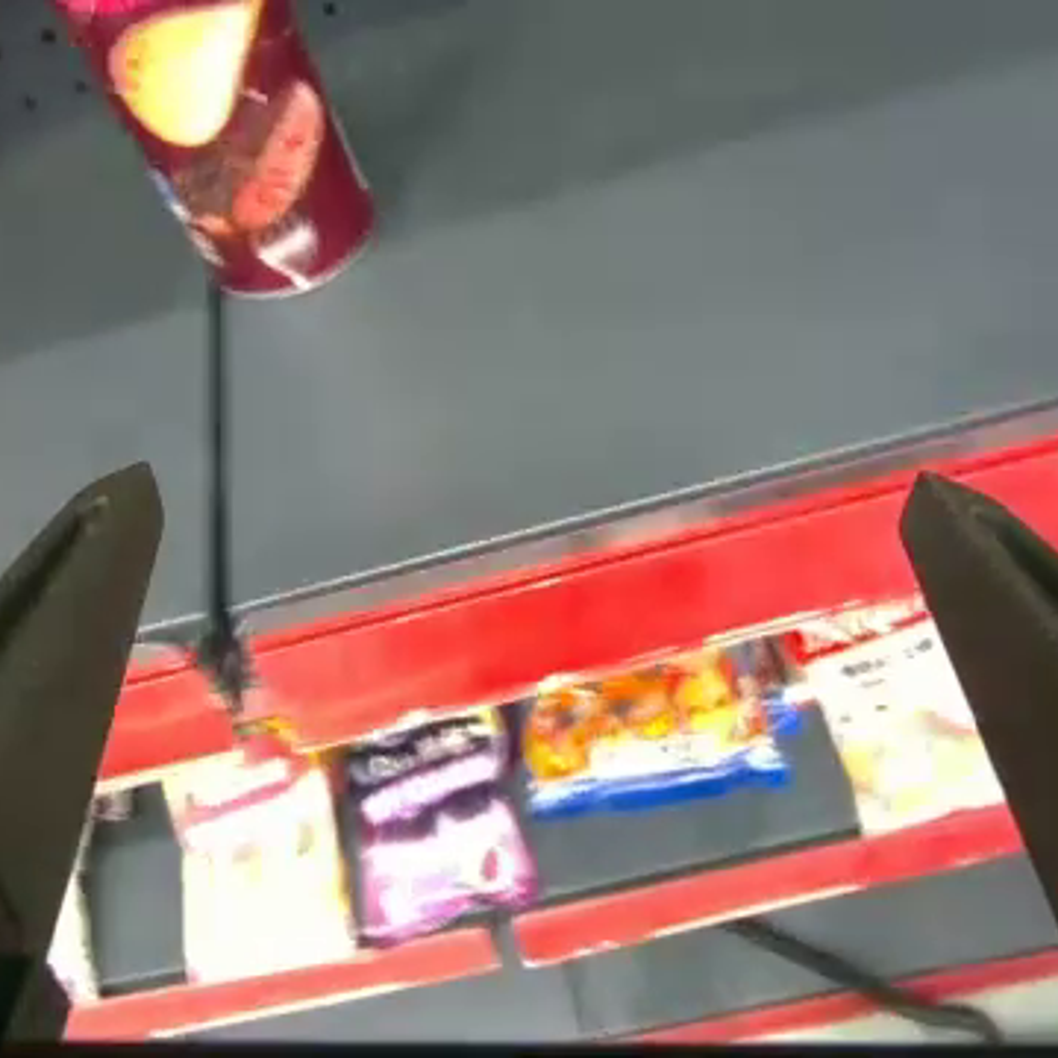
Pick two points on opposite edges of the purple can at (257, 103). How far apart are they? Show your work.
Real span ≈ 6.0 cm
Edges: (148, 165), (317, 70)
Span in pixels = √((317 − 148)² + (165 − 70)²) = 194 px
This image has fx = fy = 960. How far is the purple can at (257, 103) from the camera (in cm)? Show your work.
Depth = focal length × real span ÷ span in pixels = 960 × 6.0 ÷ 194 = 29.7 cm
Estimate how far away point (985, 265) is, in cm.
27.3
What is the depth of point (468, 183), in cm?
34.7
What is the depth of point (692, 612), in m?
0.262
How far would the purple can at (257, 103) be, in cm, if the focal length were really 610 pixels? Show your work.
Depth = focal length × real span ÷ span in pixels = 610 × 6.0 ÷ 194 = 18.9 cm
